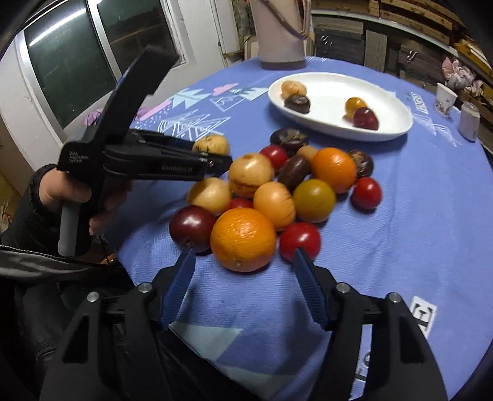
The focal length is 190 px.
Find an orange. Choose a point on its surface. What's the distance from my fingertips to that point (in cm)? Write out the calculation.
Where the fingertips would meet: pixel (245, 255), depth ≈ 12.9 cm
Orange: pixel (243, 236), depth ≈ 11.9 cm
Forward = object depth - fingertip depth = 11.9 - 12.9 = -1.0 cm
Right of the fingertips ≈ -0.1 cm
Down from the fingertips ≈ -1.6 cm
Total distance = sqrt(forward^2 + right^2 + down^2) = sqrt((-1.0)^2 + (-0.1)^2 + (-1.6)^2) = 1.9 cm
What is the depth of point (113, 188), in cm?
14.0
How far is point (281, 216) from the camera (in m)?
0.140
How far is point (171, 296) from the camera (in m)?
0.076
